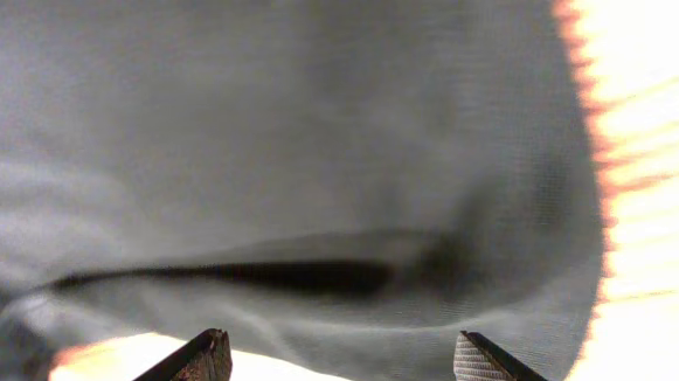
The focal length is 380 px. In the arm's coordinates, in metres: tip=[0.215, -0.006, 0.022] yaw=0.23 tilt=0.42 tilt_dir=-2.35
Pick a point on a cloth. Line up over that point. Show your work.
Cloth: pixel (275, 152)
Where the gripper would land: (381, 255)
Error right in the image ≈ -0.035 m
Error up in the image ≈ 0.030 m
Image right, in the arm's axes = (cos(yaw), sin(yaw)) = (cos(0.23), sin(0.23)) = (0.974, 0.228)
Image up, in the arm's axes = (-sin(yaw), cos(yaw)) = (-0.228, 0.974)
Move = error right * image right + error up * image up = -0.035 * (0.974, 0.228) + 0.030 * (-0.228, 0.974) = (-0.041, 0.021) m
Target = tip + move = (0.215, -0.006) + (-0.041, 0.021) = (0.174, 0.015) m
Length of the move = sqrt((-0.041)^2 + 0.021^2) = 0.046 m
Lined up before the move (within 0.02 m)? 0.046 >= 0.02, so no
